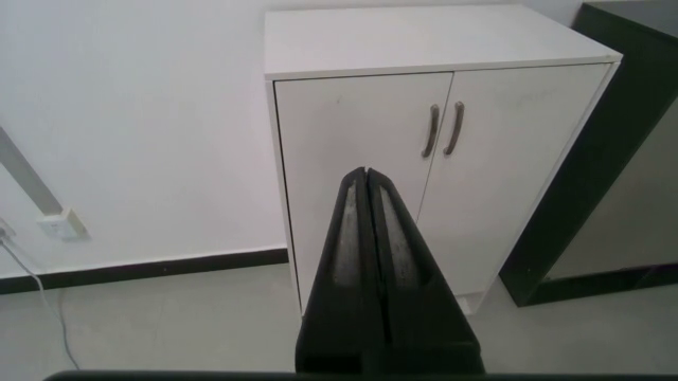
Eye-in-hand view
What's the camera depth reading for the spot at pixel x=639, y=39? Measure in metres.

0.609

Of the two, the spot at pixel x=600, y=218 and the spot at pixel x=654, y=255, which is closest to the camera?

spot at pixel x=600, y=218

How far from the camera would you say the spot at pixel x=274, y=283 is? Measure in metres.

1.080

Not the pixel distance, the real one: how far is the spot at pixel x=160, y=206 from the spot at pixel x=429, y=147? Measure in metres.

0.716

